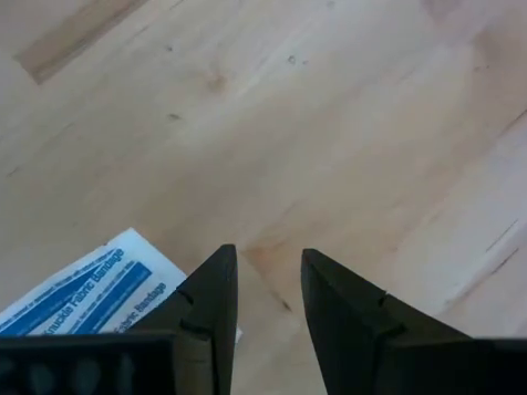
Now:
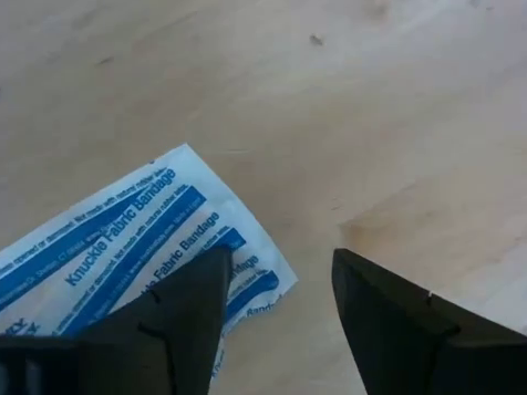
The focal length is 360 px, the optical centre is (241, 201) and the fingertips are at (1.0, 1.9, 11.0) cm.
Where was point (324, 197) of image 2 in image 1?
[222, 230]
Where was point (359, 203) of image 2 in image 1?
[253, 226]
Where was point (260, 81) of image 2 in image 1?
[140, 155]
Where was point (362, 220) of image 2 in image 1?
[260, 241]
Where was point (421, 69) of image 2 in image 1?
[266, 116]
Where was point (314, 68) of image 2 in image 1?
[180, 136]
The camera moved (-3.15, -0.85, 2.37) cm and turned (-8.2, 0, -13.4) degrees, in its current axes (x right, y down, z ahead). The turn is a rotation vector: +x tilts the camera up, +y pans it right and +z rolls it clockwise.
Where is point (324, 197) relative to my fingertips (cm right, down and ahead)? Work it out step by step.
Match in image 1: (222, 230)
Lens distortion: small
With the camera's turn undone = (222, 230) rotated by (8.2, 0, 13.4) degrees = (222, 174)
Parallax in x = 222 - 324 = -102 px
Pixels from centre = 222 - 241 = -19 px
Depth = (focal length × move right - pixels from centre × move ahead) / parallax = (360 × (-3.15) - (-19) × 2.37) / (-102) = (-1134 - (-45.03)) / (-102) = -1088.97 / (-102) = 10.7 cm
Right of the camera = (x - centre x) × depth / focal length = (324 - 241) × 10.7 / 360 = 2.5 cm
Down from the camera = (y - centre y) × depth / focal length = (197 - 201) × 10.7 / 360 = -0.1 cm
Offset = (right, down, depth) - fingertips = (2.5, -0.1, 10.7) - (1.0, 1.9, 11.0) = (1.5, -2.0, -0.3) cm
Would closing now pinch that exact spot? no
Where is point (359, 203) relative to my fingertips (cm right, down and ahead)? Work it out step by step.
Match in image 1: (253, 226)
Lens distortion: small
With the camera's turn undone = (253, 226) rotated by (8.2, 0, 13.4) degrees = (253, 177)
Parallax in x = 253 - 359 = -106 px
Pixels from centre = 253 - 241 = 12 px
Depth = (focal length × move right - pixels from centre × move ahead) / parallax = (360 × (-3.15) - 12 × 2.37) / (-106) = (-1134 - 28.44) / (-106) = -1162.44 / (-106) = 11.0 cm
Right of the camera = (x - centre x) × depth / focal length = (359 - 241) × 11.0 / 360 = 3.6 cm
Down from the camera = (y - centre y) × depth / focal length = (203 - 201) × 11.0 / 360 = 0.1 cm
Offset = (right, down, depth) - fingertips = (3.6, 0.1, 11.0) - (1.0, 1.9, 11.0) = (2.6, -1.8, 0.0) cm
Would closing now pinch that exact spot? maybe
